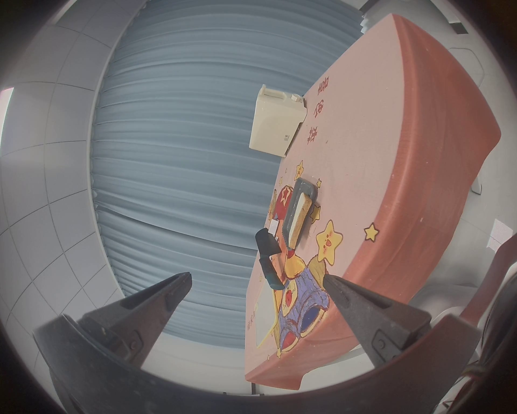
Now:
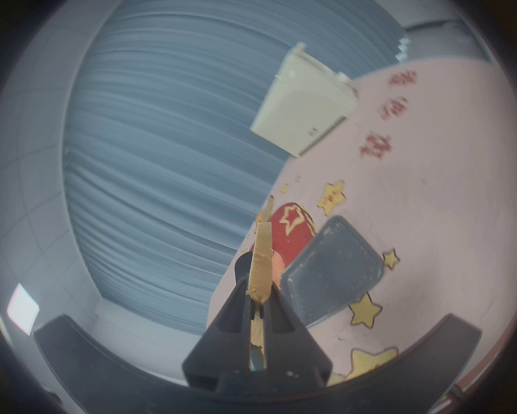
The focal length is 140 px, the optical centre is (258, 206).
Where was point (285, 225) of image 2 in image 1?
[283, 201]
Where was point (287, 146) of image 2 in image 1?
[275, 152]
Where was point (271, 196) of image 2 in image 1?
[275, 190]
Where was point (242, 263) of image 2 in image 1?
[259, 233]
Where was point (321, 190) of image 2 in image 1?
[295, 170]
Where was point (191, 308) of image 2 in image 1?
[228, 319]
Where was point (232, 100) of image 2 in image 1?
[232, 126]
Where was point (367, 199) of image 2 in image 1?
[310, 163]
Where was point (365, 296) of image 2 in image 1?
[314, 207]
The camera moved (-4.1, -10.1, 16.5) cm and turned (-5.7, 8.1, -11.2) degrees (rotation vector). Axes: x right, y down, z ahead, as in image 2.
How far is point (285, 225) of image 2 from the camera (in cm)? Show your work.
Match in image 1: (283, 201)
Lens distortion: small
With the camera's turn undone = (283, 201) rotated by (5.7, -8.1, 11.2) degrees = (265, 190)
Shift in y = 190 - 225 = -35 px
Pixels from centre = 190 - 206 = -16 px
Depth = (focal length * move down - pixels from centre * move ahead) / shift = (140 * (-10.1) - (-16) * 16.5) / (-35) = (-1414 - (-264)) / (-35) = -1150 / (-35) = 32.9 cm
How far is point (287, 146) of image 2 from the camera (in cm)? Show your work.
Match in image 1: (275, 152)
Lens distortion: small
With the camera's turn undone = (275, 152) rotated by (5.7, -8.1, 11.2) degrees = (267, 139)
Shift in x = 267 - 287 = -20 px
Pixels from centre = 267 - 258 = 9 px
Depth = (focal length * move right - pixels from centre * move ahead) / shift = (140 * (-4.1) - 9 * 16.5) / (-20) = (-574 - 148.5) / (-20) = -722.5 / (-20) = 36.1 cm
